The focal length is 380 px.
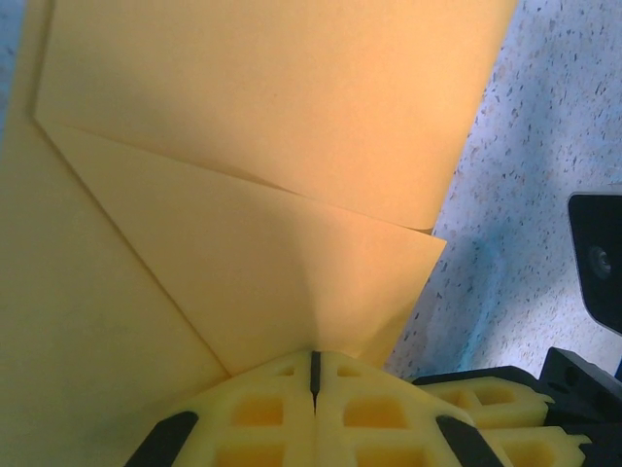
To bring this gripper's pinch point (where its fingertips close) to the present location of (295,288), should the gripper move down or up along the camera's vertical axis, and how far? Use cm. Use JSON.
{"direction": "up", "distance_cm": 2.2}

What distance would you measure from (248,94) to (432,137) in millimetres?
56

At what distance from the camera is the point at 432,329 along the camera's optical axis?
0.430ft

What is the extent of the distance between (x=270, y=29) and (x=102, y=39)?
27mm

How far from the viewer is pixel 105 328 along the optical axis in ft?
0.199

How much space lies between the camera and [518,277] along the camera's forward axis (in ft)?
0.552

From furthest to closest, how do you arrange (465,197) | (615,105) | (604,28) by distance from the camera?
(615,105) > (604,28) > (465,197)

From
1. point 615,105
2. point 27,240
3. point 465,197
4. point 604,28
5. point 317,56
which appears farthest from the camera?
point 615,105

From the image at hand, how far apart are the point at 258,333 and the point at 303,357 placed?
13mm

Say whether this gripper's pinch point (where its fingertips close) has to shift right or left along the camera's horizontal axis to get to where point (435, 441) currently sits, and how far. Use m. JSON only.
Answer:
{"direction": "right", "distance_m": 0.017}

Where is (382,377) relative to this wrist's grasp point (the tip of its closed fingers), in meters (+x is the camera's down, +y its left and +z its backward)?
(-0.006, -0.013, 0.019)

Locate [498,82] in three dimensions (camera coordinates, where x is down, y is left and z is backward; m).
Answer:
(-0.046, -0.057, -0.114)

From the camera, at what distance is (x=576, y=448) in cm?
8.6

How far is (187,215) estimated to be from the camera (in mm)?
64

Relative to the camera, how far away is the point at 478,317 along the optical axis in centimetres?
15.3

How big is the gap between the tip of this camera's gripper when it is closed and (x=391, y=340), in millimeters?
30

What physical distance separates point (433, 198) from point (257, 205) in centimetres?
5.8

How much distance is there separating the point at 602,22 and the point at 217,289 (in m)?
0.180

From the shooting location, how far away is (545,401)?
0.106 meters

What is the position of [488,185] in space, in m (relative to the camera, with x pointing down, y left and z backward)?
(-0.016, -0.060, -0.127)

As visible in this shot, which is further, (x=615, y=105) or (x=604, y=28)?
(x=615, y=105)

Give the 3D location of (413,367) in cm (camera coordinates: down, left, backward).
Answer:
(4.6, -3.5, -12.9)

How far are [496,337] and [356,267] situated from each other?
0.114 m

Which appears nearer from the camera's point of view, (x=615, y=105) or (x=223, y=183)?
(x=223, y=183)

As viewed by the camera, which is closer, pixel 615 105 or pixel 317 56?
pixel 317 56

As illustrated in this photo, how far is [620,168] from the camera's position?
0.224 metres

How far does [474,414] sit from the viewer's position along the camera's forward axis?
0.334ft
